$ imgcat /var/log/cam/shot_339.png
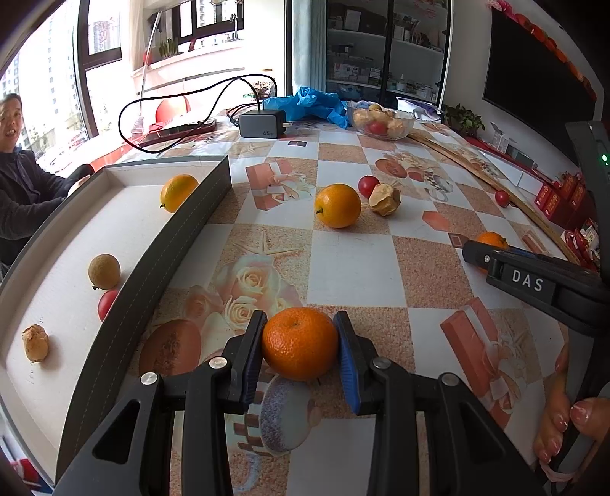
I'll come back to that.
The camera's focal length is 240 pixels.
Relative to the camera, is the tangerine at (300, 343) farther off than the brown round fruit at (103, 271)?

No

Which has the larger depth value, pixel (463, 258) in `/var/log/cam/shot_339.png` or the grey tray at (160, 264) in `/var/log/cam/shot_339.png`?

Pixel (463, 258) in `/var/log/cam/shot_339.png`

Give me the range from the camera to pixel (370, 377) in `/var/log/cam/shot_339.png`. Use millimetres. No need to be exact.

72 mm

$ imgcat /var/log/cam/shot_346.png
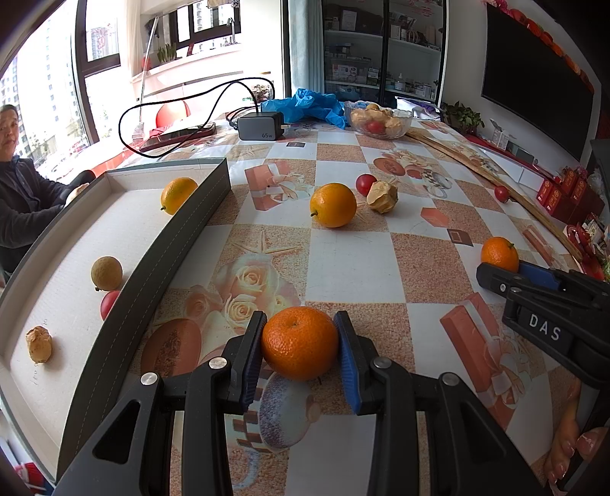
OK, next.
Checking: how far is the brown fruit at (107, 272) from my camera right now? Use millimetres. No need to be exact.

123 mm

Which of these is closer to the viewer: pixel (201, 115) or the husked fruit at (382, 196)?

The husked fruit at (382, 196)

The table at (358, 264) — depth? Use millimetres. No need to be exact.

156 mm

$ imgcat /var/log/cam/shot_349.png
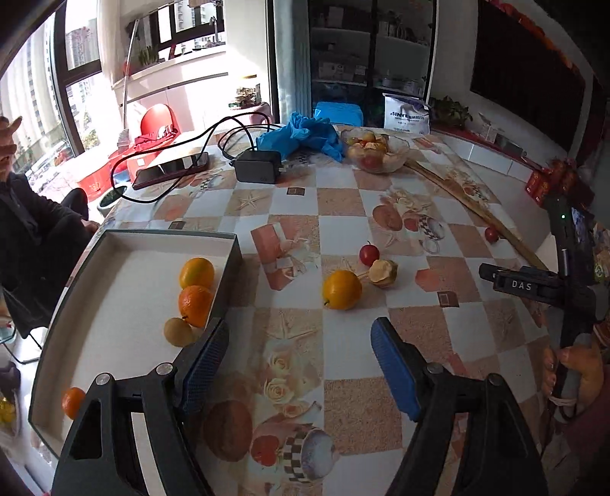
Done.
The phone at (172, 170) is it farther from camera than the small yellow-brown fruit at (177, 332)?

Yes

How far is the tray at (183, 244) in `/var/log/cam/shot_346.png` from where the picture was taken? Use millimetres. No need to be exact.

155 mm

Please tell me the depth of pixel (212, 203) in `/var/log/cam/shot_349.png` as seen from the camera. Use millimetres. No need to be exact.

313 mm

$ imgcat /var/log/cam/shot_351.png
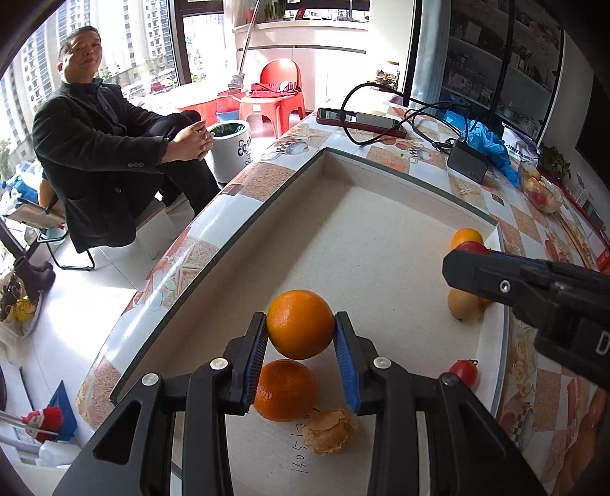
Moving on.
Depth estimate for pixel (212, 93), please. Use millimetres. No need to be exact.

1309 mm

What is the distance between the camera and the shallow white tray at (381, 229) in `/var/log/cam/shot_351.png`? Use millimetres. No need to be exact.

205 mm

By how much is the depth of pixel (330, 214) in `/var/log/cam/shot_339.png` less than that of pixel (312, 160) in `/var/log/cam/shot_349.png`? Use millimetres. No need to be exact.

225 mm

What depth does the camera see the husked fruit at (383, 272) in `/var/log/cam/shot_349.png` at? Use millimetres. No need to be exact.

207 mm

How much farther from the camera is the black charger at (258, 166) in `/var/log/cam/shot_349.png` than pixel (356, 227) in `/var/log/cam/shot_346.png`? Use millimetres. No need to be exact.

140 mm

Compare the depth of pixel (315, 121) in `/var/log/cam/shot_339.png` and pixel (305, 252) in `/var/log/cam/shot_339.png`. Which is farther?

Pixel (315, 121) in `/var/log/cam/shot_339.png`

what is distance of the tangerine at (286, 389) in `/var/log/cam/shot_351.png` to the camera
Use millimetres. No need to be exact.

99 mm

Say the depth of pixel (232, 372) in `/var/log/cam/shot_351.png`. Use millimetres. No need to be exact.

75 mm

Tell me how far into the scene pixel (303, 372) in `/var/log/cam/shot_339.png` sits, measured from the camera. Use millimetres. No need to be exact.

89 mm

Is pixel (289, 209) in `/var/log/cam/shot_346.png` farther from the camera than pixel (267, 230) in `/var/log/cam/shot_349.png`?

No

